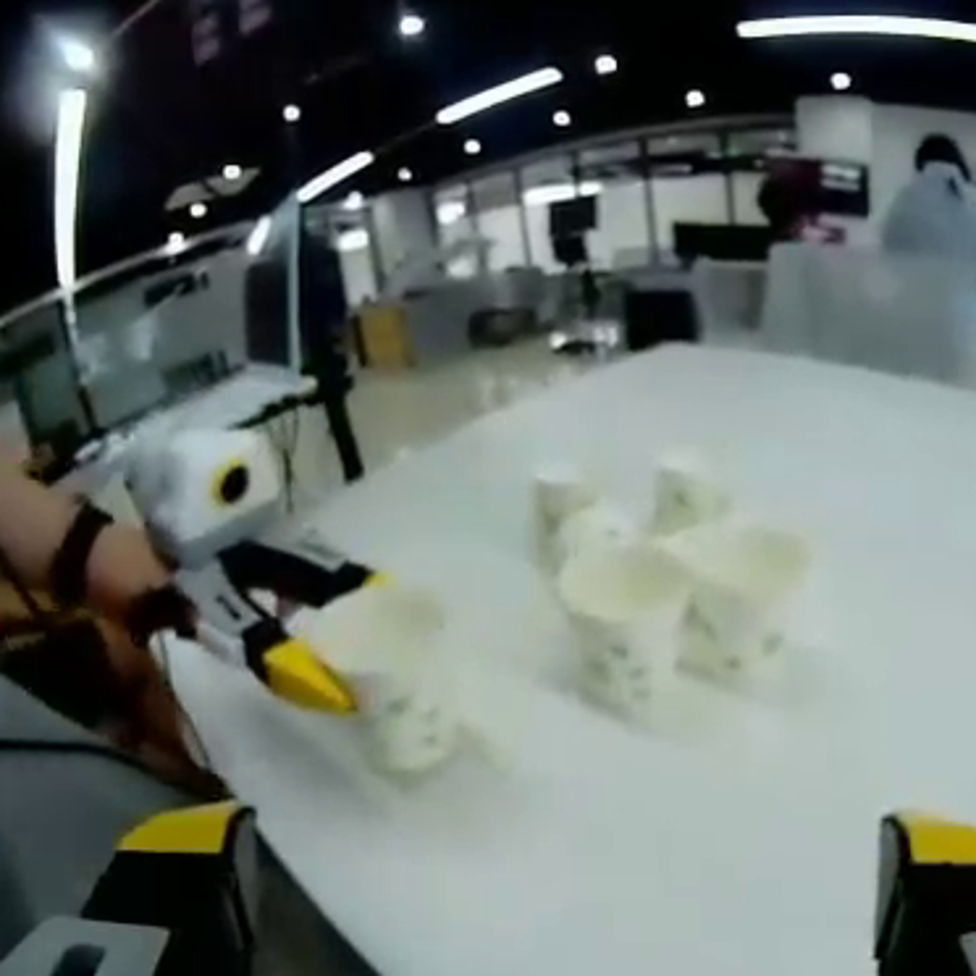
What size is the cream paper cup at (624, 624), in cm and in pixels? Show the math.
Actual span ≈ 10.1 cm
Opposite edges: (624, 547), (624, 714)
Span in the image = 714 - 547 = 167 px
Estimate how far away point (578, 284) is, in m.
4.81
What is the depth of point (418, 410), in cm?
391.5
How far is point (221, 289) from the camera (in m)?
4.33
